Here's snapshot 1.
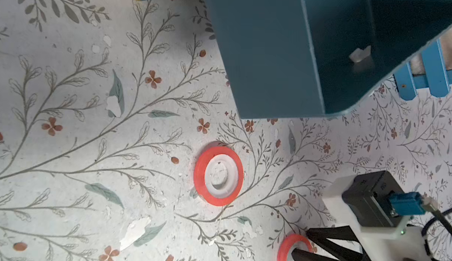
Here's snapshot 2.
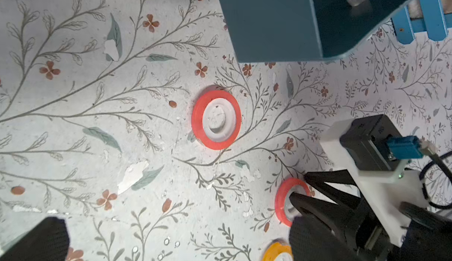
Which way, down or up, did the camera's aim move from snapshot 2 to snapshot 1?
Up

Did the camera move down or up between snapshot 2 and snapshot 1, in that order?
Up

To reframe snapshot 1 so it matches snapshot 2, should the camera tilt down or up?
Down

